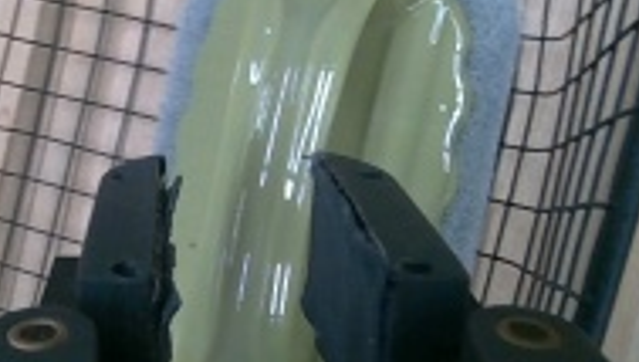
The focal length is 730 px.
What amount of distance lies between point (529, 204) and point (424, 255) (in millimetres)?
113

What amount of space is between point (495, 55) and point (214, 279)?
0.08 metres

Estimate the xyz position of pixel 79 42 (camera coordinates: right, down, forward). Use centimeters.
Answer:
(-6.9, -4.0, 20.4)

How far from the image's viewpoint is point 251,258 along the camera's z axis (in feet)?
0.46

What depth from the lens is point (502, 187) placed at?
190 mm

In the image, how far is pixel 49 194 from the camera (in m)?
0.20

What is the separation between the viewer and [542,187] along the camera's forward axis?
188 millimetres

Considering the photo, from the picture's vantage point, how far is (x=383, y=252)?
0.08 metres

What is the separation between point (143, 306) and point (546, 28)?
0.475ft

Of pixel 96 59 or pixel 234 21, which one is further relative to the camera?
pixel 96 59

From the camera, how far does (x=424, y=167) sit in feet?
0.52

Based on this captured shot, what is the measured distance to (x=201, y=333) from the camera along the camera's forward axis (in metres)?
0.15

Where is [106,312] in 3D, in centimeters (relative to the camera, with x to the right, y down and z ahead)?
(-2.1, 1.3, 7.2)

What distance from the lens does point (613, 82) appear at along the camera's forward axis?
0.18 meters

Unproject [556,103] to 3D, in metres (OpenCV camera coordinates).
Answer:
(0.054, -0.018, 0.188)

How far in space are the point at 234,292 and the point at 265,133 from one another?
0.03m

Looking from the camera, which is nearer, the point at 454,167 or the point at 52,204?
the point at 454,167

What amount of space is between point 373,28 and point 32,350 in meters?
0.11

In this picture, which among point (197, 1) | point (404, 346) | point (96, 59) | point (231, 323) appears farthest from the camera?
point (96, 59)

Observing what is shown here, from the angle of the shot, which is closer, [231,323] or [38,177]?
[231,323]

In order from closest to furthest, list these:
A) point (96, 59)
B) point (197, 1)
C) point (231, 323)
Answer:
point (231, 323)
point (197, 1)
point (96, 59)

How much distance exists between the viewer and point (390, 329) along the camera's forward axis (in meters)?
0.08
